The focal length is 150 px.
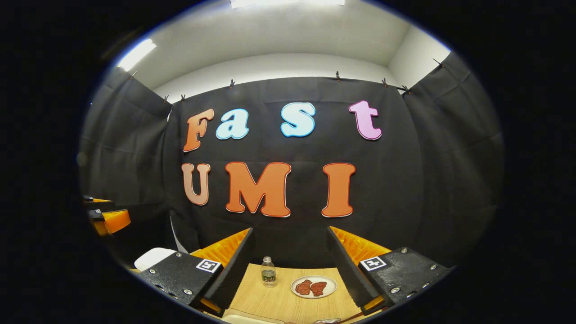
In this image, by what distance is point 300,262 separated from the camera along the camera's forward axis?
24.43 inches

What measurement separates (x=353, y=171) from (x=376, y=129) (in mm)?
332

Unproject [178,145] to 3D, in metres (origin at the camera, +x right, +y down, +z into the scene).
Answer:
(-0.816, -0.162, 0.829)

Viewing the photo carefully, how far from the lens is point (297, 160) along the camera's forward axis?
71.1cm

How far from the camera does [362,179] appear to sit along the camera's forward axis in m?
0.668

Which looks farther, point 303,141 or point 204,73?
point 204,73

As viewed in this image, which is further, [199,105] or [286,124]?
[199,105]

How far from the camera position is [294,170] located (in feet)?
2.308

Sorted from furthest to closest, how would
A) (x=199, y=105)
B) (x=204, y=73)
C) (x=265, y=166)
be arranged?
(x=204, y=73), (x=199, y=105), (x=265, y=166)

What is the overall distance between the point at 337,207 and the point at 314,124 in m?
0.505

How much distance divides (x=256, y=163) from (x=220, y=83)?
864mm

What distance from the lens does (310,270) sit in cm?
57.9

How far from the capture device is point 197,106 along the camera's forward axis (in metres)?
0.844

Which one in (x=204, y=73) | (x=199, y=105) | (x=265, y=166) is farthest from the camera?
(x=204, y=73)

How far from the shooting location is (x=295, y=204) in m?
0.678

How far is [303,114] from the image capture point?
754mm

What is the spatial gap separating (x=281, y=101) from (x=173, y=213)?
1.077 m

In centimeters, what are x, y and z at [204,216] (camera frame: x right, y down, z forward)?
(-52.2, 35.8, 72.1)

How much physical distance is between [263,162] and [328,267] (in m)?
0.769

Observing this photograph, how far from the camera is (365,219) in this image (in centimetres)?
62.5

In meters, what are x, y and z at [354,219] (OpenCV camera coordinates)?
(0.333, 0.319, 0.634)

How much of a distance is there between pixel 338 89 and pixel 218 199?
1.061 metres

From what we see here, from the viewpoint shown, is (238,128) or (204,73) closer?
(238,128)
